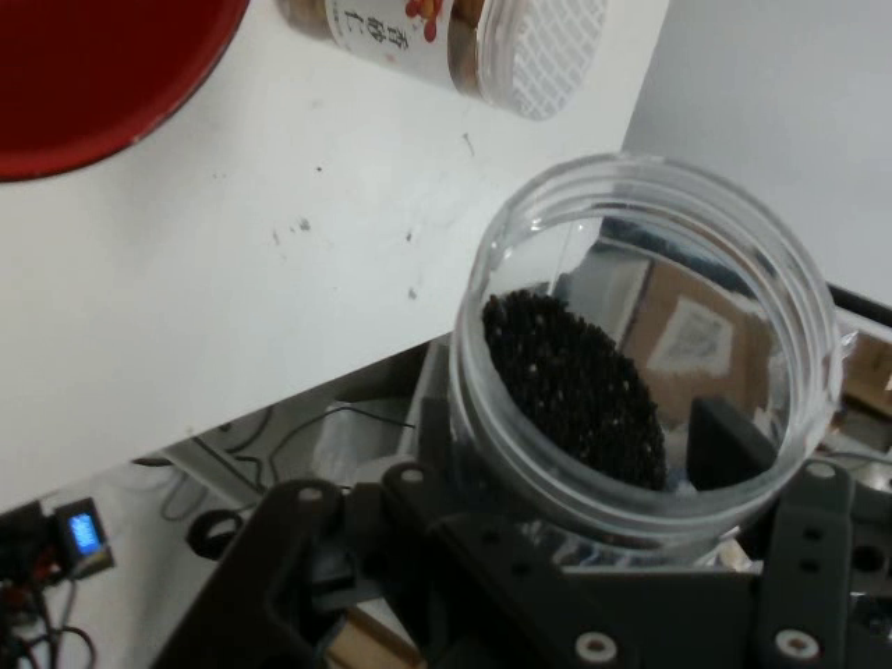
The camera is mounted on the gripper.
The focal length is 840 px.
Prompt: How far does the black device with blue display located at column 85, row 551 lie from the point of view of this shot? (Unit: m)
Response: 0.715 metres

